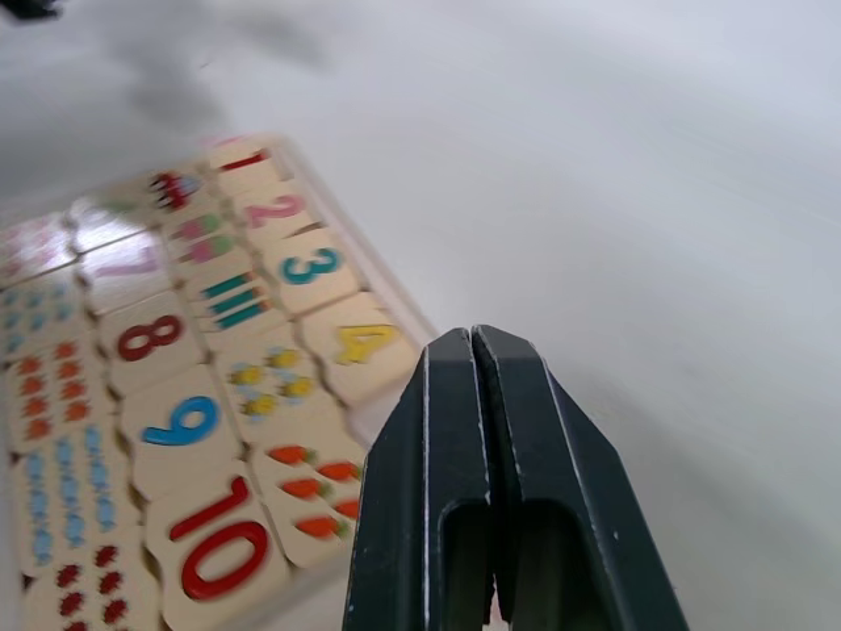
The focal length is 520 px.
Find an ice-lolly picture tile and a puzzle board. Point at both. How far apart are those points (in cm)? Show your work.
Ice-lolly picture tile: at (212, 542), depth ≈ 12.4 cm
Puzzle board: at (212, 347), depth ≈ 16.0 cm
Difference in the image plane ≈ 4.7 cm
Depth difference = 16.0 − 12.4 = 3.6 cm
Distance = √(difference in the image plane² + depth difference²) = √(4.7² + 3.6²) = 5.9 cm
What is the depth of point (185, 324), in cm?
16.6
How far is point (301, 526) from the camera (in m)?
0.126
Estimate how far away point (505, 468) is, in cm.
6.4
